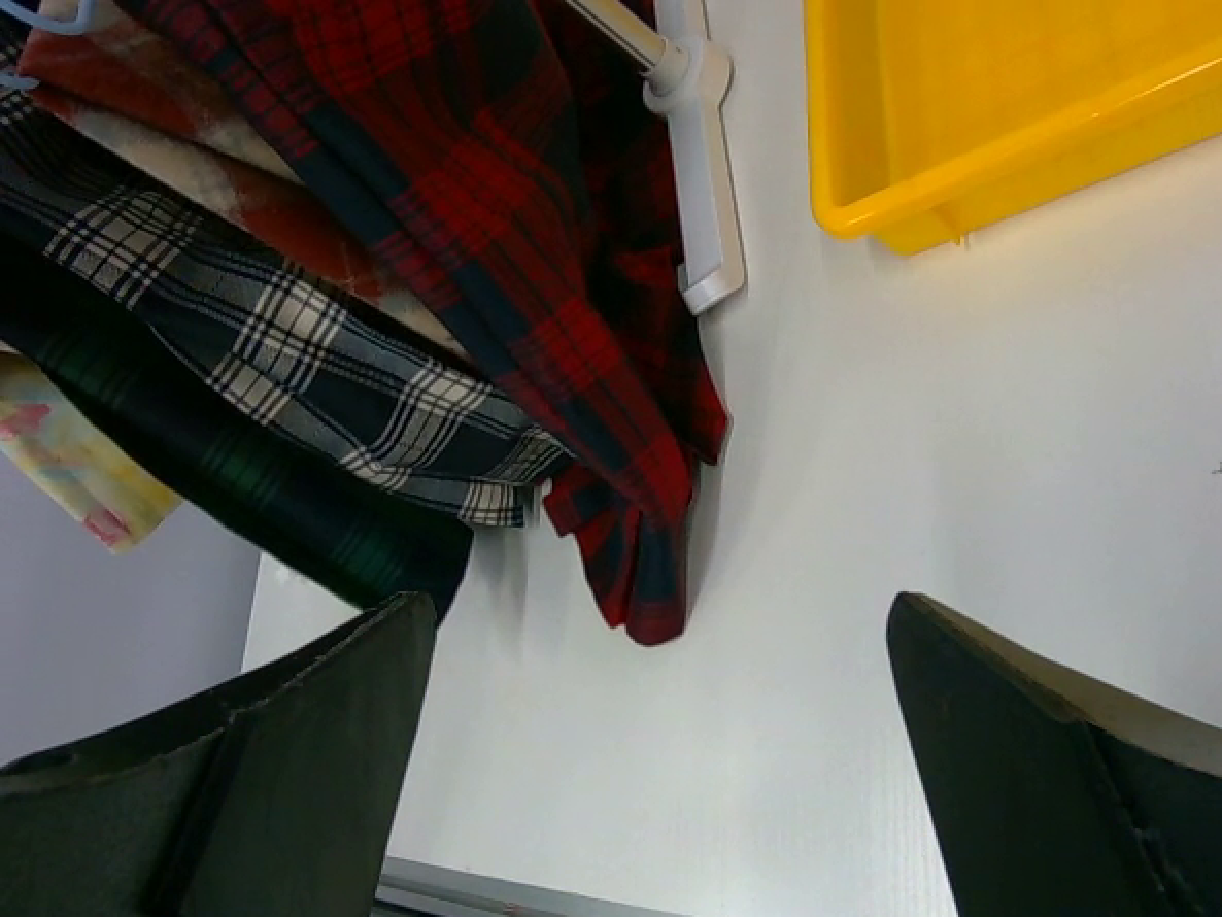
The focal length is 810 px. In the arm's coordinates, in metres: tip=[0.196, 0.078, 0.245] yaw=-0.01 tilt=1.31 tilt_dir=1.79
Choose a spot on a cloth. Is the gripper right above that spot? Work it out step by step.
Cloth: pixel (423, 114)
Spot straight below the gripper: (1062, 705)
Offset right in the picture ≈ -0.160 m
Offset up in the picture ≈ 0.250 m
Picture right, in the arm's axes = (cos(yaw), sin(yaw)) = (cos(-0.01), sin(-0.01)) = (1.000, -0.010)
Picture up, in the arm's axes = (-sin(yaw), cos(yaw)) = (0.010, 1.000)
Move = offset right × picture right + offset up × picture up = -0.160 × (1.000, -0.010) + 0.250 × (0.010, 1.000) = (-0.158, 0.252) m
Target = tip + move = (0.196, 0.078) + (-0.158, 0.252) = (0.038, 0.330) m
Distance to move = √((-0.158)² + 0.252²) = 0.297 m
Lined up (within 0.02 m)? 0.297 ≥ 0.02, so no
